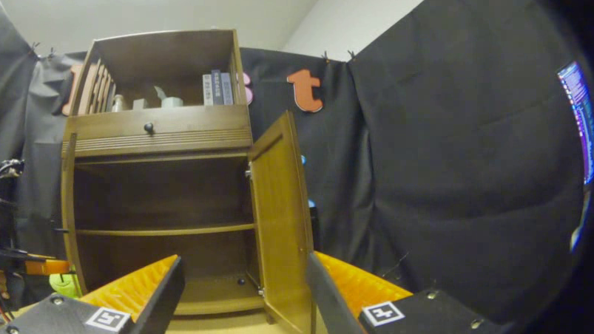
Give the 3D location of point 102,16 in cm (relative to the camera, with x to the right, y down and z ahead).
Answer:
(-188.4, -182.6, 133.6)

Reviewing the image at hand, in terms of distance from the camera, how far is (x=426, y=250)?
94.9 cm

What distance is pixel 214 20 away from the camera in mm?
2123

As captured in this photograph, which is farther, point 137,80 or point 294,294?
point 137,80

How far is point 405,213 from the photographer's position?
1090 mm

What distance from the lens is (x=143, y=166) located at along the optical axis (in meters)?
0.592

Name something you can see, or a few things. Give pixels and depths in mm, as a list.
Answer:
- cabinet (159, 183): 804 mm

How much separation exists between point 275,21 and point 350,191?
2537 mm

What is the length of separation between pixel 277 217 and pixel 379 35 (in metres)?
1.537

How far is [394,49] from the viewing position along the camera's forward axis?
121.3 centimetres

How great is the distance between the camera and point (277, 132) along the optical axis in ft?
1.491

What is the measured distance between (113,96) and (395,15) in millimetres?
1884

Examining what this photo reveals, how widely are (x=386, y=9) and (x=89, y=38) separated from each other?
119.02 inches

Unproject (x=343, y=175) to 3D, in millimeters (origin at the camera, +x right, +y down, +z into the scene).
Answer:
(241, 50, 1203)

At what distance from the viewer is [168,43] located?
0.734m

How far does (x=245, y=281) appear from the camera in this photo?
2.595 feet

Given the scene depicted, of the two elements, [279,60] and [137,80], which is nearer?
[137,80]

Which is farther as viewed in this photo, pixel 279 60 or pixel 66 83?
pixel 279 60
